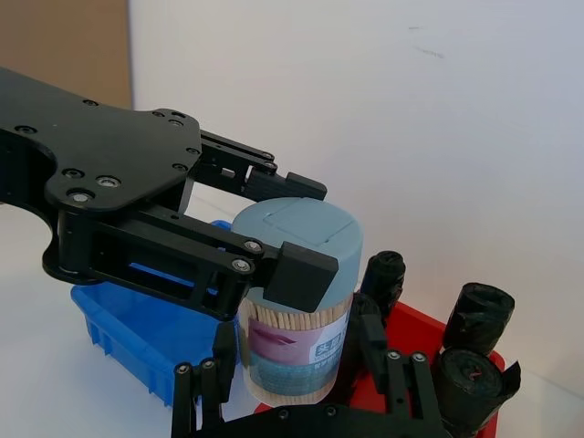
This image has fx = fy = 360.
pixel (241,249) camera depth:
11.4 centimeters
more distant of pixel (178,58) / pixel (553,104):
pixel (178,58)
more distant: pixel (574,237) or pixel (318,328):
pixel (574,237)
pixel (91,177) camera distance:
10.6 centimeters
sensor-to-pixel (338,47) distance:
48.6 centimeters
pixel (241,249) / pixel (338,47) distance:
45.2 centimeters
